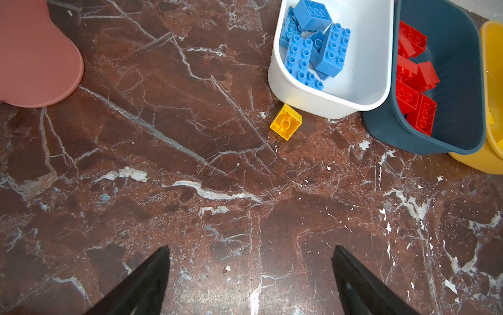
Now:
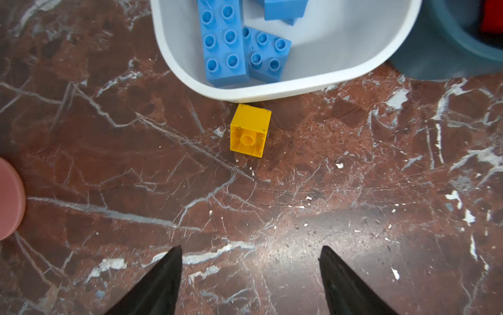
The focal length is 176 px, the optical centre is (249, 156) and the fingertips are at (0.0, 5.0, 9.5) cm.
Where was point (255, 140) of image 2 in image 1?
[289, 126]
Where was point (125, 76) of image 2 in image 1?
[214, 51]
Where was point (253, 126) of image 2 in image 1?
[295, 116]
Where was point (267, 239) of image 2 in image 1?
[271, 199]
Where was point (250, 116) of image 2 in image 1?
[291, 111]
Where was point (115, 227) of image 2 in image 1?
[153, 144]
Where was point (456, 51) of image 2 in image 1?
[400, 126]
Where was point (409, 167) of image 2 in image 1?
[364, 185]
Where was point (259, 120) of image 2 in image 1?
[296, 115]
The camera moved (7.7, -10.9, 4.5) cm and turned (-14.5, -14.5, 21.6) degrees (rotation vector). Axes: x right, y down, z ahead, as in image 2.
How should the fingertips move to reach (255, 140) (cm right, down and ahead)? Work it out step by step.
Same point in image 1: (289, 126)
Lens distortion: small
Without the rotation = (289, 126) rotated by (14.5, 14.5, -21.6) degrees = (319, 48)
Shift in y = 48 − 140 = -92 px
Pixels from centre = 48 − 156 = -108 px
Depth = (focal length × move down − pixels from centre × move ahead) / shift = (176 × (-10.9) − (-108) × 4.5) / (-92) = (-1918.4 − (-486)) / (-92) = -1432.4 / (-92) = 15.6 cm
Right of the camera = (x − centre x) × depth / focal length = (255 − 249) × 15.6 / 176 = 0.5 cm
Down from the camera = (y − centre y) × depth / focal length = (140 − 156) × 15.6 / 176 = -1.4 cm
Offset = (right, down, depth) − fingertips = (0.5, -1.4, 15.6) − (0.0, 5.0, 9.5) = (0.5, -6.4, 6.1) cm
If I closed now, would that point be between the fingertips? no
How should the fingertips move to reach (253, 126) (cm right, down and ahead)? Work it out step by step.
Same point in image 1: (295, 116)
Lens distortion: small
Without the rotation = (295, 116) rotated by (14.5, 14.5, -21.6) degrees = (322, 31)
Shift in y = 31 − 126 = -95 px
Pixels from centre = 31 − 156 = -125 px
Depth = (focal length × move down − pixels from centre × move ahead) / shift = (176 × (-10.9) − (-125) × 4.5) / (-95) = (-1918.4 − (-562.5)) / (-95) = -1355.9 / (-95) = 14.3 cm
Right of the camera ≈ 0.3 cm
Down from the camera ≈ -2.2 cm
Offset = (right, down, depth) − fingertips = (0.3, -2.2, 14.3) − (0.0, 5.0, 9.5) = (0.3, -7.2, 4.8) cm
If I closed now, would that point be between the fingertips? no
